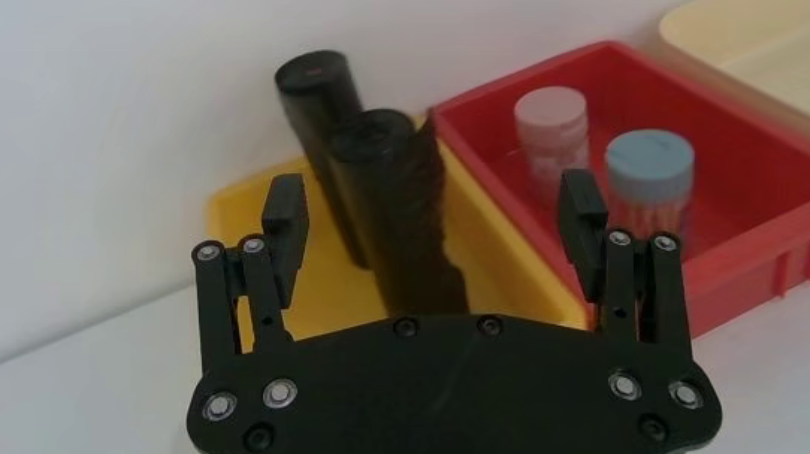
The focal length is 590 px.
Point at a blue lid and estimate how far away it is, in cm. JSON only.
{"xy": [647, 160], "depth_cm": 35.3}
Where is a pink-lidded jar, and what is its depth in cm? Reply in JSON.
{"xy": [552, 112], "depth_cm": 42.0}
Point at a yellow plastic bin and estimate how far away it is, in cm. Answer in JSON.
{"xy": [511, 281], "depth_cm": 34.7}
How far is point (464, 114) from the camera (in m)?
0.481
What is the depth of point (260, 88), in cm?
40.6
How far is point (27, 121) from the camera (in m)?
0.348
